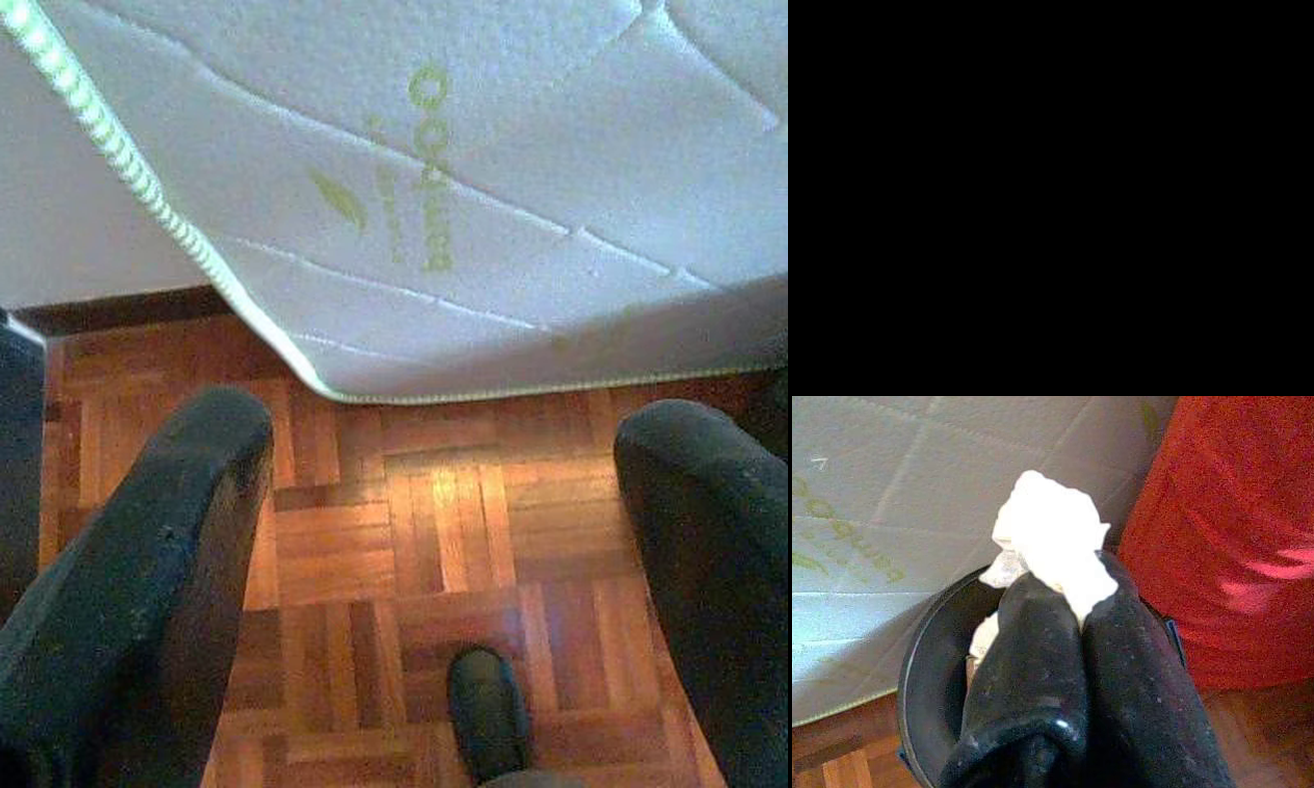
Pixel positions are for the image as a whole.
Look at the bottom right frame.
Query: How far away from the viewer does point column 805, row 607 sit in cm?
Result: Approximately 40.7 cm
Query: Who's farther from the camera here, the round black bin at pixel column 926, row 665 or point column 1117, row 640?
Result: The round black bin at pixel column 926, row 665
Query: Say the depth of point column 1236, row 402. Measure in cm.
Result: Approximately 21.8 cm
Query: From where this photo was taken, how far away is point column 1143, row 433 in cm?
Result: Approximately 36.9 cm
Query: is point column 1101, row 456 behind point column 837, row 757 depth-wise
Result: Nope
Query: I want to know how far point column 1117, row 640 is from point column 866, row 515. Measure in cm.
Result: Approximately 30.7 cm
